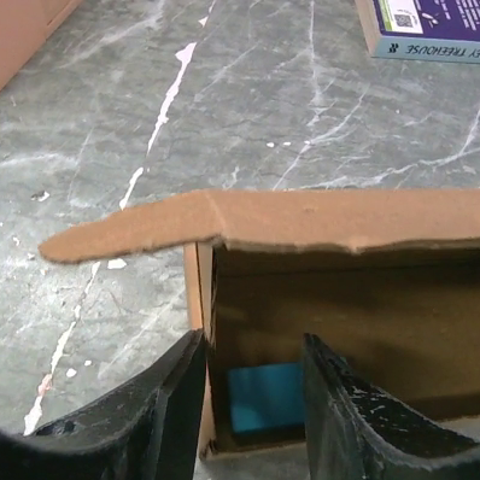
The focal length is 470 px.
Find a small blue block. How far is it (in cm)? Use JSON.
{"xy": [265, 392], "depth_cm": 19.0}
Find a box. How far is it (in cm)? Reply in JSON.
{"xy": [454, 296], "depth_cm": 25.8}
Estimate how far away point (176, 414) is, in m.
0.10
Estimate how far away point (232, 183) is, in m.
0.28
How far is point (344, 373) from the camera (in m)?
0.12
